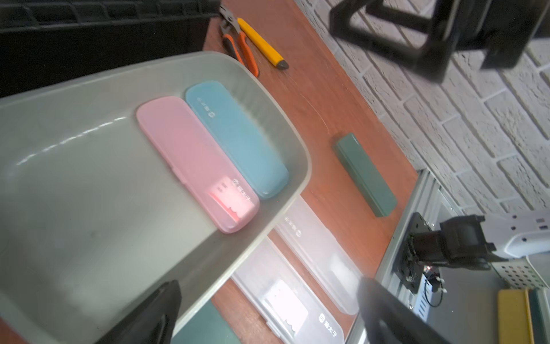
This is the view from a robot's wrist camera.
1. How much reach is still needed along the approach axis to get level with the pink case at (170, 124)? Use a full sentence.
The fingertips would draw even with the pink case at (170, 124) after a forward move of 0.222 meters.
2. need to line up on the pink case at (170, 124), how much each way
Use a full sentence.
The sideways and vertical offset from the gripper's axis to the pink case at (170, 124) is 0.146 meters to the left and 0.025 meters up.
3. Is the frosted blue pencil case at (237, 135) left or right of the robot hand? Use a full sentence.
The side of the gripper that the frosted blue pencil case at (237, 135) is on is the left.
